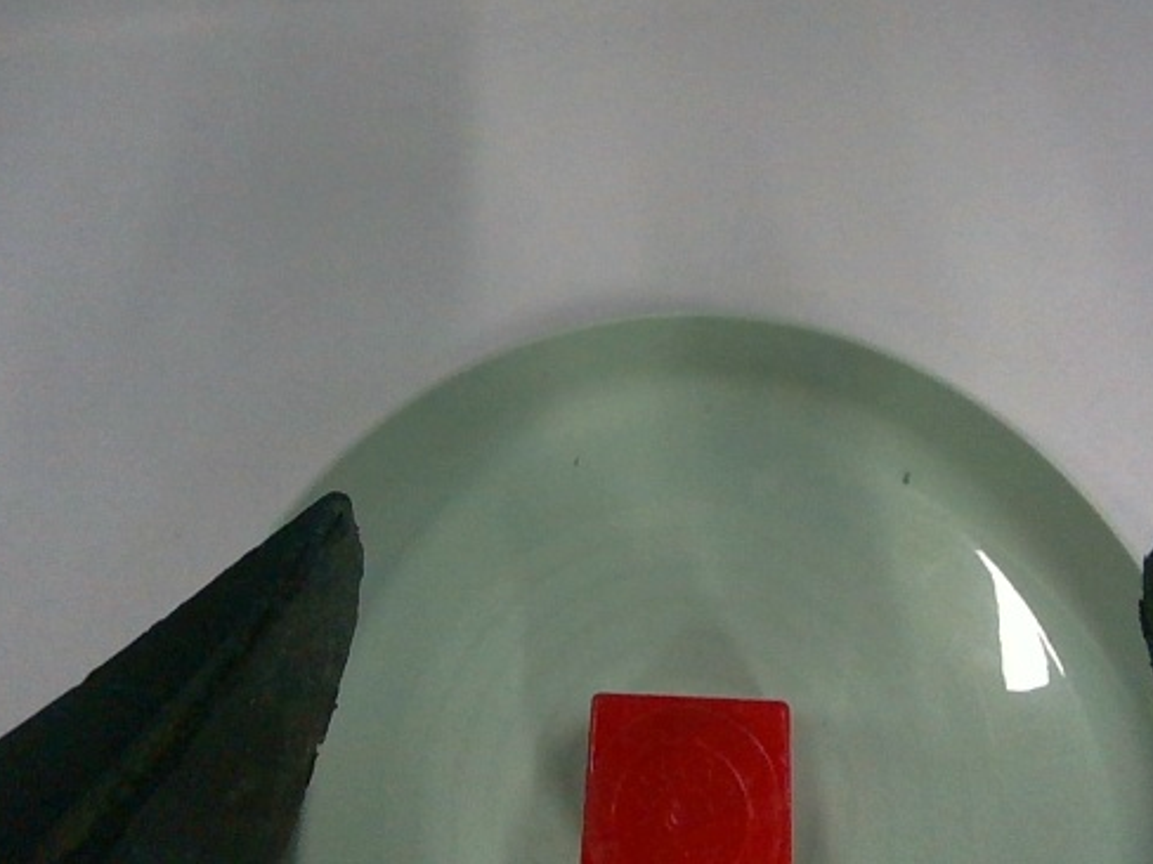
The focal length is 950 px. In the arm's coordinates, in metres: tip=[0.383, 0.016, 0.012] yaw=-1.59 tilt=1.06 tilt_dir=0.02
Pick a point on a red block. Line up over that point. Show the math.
Red block: pixel (688, 775)
Where the gripper would land: (742, 681)
Gap right in the picture ≈ -0.009 m
Gap up in the picture ≈ -0.018 m
Picture right, in the arm's axes = (cos(yaw), sin(yaw)) = (cos(-1.59), sin(-1.59)) = (-0.019, -1.000)
Picture up, in the arm's axes = (-sin(yaw), cos(yaw)) = (1.000, -0.019)
Move = gap right · picture right + gap up · picture up = -0.009 · (-0.019, -1.000) + (-0.018) · (1.000, -0.019) = (-0.018, 0.009) m
Goal = tip + move = (0.383, 0.016) + (-0.018, 0.009) = (0.365, 0.025) m
Length of the move = √((-0.018)² + 0.009²) = 0.02012 m
Already lined up (within 0.02 m)? 0.02012 ≥ 0.02, so no
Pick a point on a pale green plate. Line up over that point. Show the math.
Pale green plate: pixel (674, 416)
Where the gripper would land: (742, 681)
Gap right in the picture ≈ -0.013 m
Gap up in the picture ≈ 0.055 m
Picture right, in the arm's axes = (cos(yaw), sin(yaw)) = (cos(-1.59), sin(-1.59)) = (-0.019, -1.000)
Picture up, in the arm's axes = (-sin(yaw), cos(yaw)) = (1.000, -0.019)
Move = gap right · picture right + gap up · picture up = -0.013 · (-0.019, -1.000) + 0.055 · (1.000, -0.019) = (0.055, 0.012) m
Goal = tip + move = (0.383, 0.016) + (0.055, 0.012) = (0.438, 0.028) m
Length of the move = √(0.055² + 0.012²) = 0.056 m
Already lined up (within 0.02 m)? 0.056 ≥ 0.02, so no
